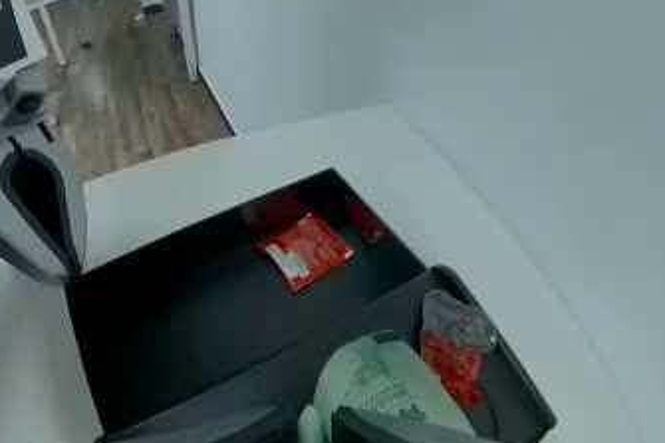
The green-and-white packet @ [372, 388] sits 110mm from the camera.
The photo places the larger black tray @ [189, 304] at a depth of 241mm.
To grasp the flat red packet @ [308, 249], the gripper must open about 65mm.
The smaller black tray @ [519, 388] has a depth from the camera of 169mm.
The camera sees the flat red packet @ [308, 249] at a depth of 274mm.
